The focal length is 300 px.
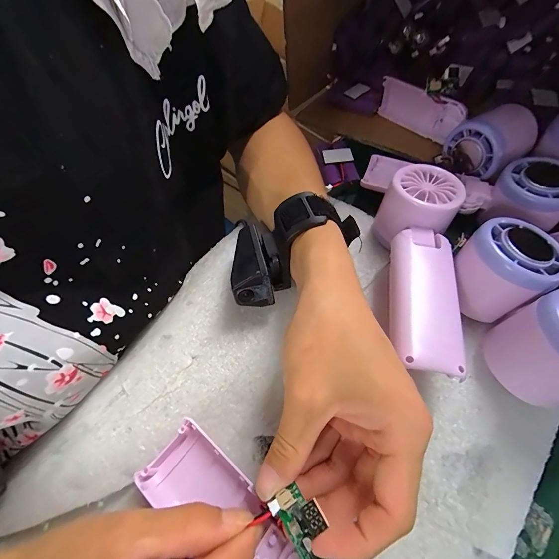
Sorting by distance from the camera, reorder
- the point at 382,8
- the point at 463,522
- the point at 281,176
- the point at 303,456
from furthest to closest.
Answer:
the point at 382,8
the point at 281,176
the point at 463,522
the point at 303,456

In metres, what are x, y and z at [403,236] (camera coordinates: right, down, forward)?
(0.090, -0.031, 0.218)

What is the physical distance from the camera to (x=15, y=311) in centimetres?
15.6

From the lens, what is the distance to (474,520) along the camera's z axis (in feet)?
0.55

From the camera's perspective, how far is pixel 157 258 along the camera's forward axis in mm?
233

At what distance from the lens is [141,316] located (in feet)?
0.72

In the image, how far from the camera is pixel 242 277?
0.686 feet

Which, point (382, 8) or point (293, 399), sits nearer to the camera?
point (293, 399)

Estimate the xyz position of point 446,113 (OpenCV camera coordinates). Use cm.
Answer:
(16.9, -16.8, 30.5)

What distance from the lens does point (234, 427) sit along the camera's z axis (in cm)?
20.3

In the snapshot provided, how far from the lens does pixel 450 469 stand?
0.604ft

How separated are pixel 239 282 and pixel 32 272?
4.51 inches

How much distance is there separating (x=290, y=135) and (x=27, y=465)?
32.2 cm

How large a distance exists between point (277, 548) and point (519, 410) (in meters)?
0.17

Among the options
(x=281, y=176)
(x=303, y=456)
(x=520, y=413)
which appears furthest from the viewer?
(x=281, y=176)

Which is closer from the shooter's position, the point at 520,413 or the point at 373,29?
the point at 520,413

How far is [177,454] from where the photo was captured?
184mm

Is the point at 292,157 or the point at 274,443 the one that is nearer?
the point at 274,443

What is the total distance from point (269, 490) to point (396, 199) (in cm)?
20.5

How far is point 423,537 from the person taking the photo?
166 mm

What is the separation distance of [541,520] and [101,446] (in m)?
0.27

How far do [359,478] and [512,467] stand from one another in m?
0.10

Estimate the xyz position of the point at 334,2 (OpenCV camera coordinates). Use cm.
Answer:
(6.5, -32.5, 35.1)
